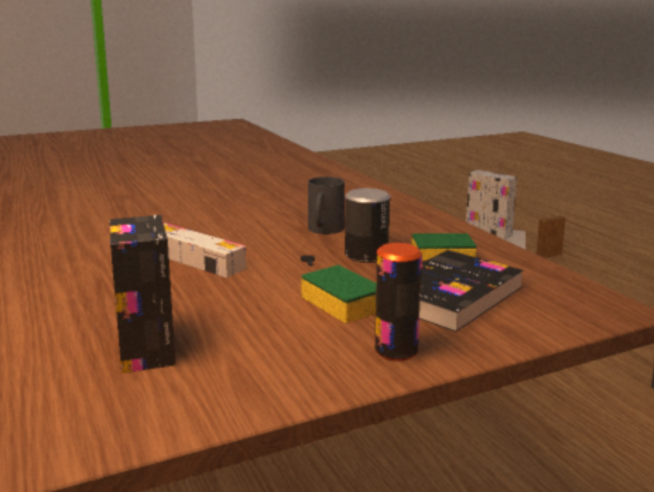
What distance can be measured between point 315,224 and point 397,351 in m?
0.481

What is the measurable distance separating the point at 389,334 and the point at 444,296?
154 millimetres

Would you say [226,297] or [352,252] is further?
[352,252]

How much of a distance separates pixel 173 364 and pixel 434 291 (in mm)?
365

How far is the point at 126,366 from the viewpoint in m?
0.792

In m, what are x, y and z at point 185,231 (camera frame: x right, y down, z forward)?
(-0.240, -0.025, 1.145)

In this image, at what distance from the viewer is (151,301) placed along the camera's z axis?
0.775 meters

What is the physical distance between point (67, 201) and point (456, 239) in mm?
844

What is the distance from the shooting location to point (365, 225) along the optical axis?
1.094 m

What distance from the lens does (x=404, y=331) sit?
2.645 feet

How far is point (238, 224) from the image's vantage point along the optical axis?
51.59 inches

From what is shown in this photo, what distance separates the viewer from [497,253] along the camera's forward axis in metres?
1.164

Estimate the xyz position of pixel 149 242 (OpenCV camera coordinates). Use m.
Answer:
(-0.198, -0.004, 0.750)

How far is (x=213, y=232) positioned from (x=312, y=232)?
18.5 centimetres

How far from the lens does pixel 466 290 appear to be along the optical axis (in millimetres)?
950

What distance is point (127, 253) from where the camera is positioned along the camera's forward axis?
74.7 centimetres

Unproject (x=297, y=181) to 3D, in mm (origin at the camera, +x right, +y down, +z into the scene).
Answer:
(-71, -155, 1616)

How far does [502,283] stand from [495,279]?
1.7cm

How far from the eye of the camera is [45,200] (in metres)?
1.462
